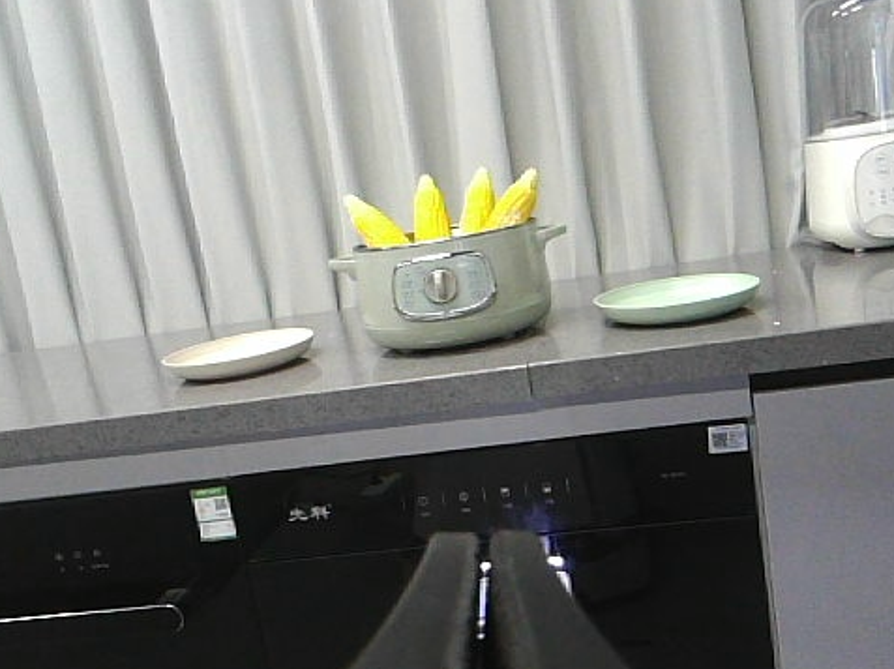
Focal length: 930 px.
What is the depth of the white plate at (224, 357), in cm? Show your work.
True span ≈ 18.1 cm
Edge pixels: (168, 369), (312, 340)
Span in the image = sqrt((312 - 168)^2 + (369 - 340)^2) = 147 px
Distance = focal length * true span / span in the image = 930 * 18.1 / 147 = 114.5 cm
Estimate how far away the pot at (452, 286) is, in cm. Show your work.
True span ≈ 12.3 cm
Edge pixels: (446, 240), (461, 344)
Span in the image = sqrt((461 - 446)^2 + (344 - 240)^2) = 105 px
Distance = focal length * true span / span in the image = 930 * 12.3 / 105 = 108.9 cm
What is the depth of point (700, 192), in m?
1.566
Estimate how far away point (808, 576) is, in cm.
102.7
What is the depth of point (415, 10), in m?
1.559
